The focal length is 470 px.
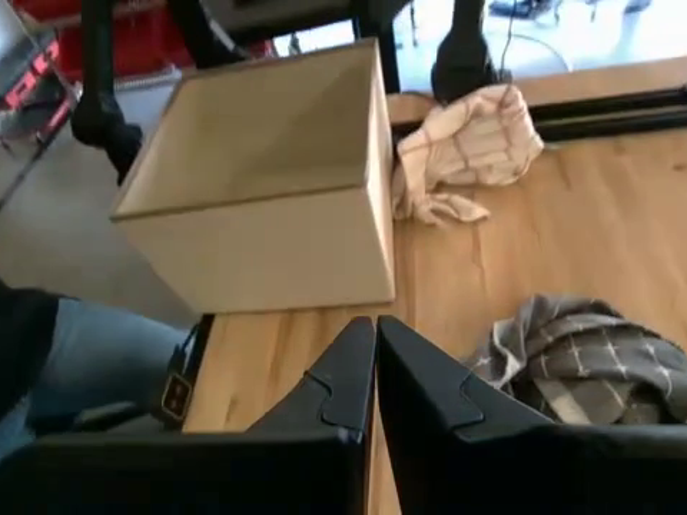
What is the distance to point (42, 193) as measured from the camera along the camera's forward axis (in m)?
2.464

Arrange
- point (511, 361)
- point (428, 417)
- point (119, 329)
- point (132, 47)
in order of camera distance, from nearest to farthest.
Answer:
point (428, 417) → point (511, 361) → point (119, 329) → point (132, 47)

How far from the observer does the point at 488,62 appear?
648mm

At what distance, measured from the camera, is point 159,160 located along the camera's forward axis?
581 mm

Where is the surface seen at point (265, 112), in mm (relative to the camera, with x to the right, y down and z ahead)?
(-113, -210, 668)

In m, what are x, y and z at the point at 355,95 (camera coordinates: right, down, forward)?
(0.016, -0.225, 0.640)

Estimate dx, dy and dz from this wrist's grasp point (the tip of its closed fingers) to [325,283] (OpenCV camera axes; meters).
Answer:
(-0.030, 0.014, 0.462)

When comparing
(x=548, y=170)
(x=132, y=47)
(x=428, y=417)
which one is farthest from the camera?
(x=132, y=47)

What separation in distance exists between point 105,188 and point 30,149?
875 millimetres

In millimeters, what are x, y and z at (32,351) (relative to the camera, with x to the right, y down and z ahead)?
(-350, 105, 507)

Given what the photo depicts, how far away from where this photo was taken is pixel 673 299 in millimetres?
524

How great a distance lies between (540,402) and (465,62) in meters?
0.458

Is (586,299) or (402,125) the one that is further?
(402,125)

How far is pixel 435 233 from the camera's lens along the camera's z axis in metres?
0.652

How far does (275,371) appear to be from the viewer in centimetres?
56.5

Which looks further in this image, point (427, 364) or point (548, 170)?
point (548, 170)

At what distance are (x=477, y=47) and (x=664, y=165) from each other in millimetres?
312

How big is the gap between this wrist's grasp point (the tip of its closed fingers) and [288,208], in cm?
37.1

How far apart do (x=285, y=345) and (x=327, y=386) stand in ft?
1.739

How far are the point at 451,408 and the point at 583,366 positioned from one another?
42.4cm

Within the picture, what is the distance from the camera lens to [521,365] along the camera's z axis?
454 millimetres

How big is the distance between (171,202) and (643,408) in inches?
21.57

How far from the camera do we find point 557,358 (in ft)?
1.478

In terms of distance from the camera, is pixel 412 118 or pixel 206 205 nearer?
pixel 206 205

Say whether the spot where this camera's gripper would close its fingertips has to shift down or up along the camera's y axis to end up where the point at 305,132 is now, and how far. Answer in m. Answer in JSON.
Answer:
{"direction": "up", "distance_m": 0.200}

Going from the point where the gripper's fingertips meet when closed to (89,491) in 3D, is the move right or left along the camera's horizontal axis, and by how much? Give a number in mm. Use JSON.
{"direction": "left", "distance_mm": 26}

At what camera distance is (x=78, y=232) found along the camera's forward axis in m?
2.185
